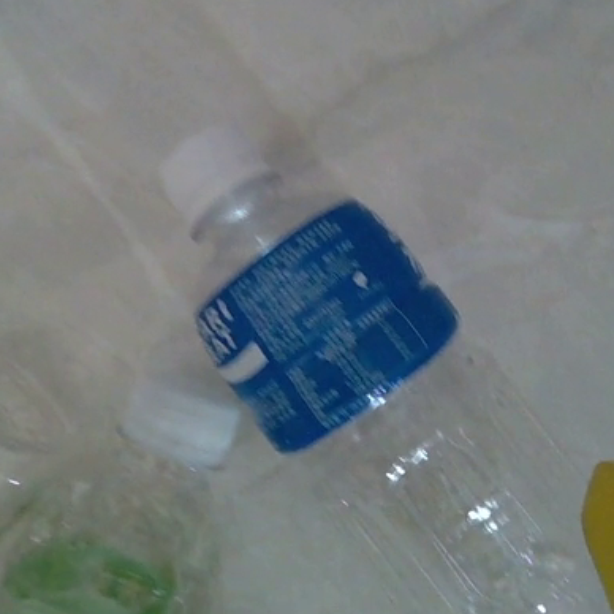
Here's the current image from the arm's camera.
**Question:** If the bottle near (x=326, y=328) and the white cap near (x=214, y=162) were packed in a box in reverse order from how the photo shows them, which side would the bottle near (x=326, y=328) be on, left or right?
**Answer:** left

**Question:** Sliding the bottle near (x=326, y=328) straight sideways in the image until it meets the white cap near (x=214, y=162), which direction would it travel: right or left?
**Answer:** left

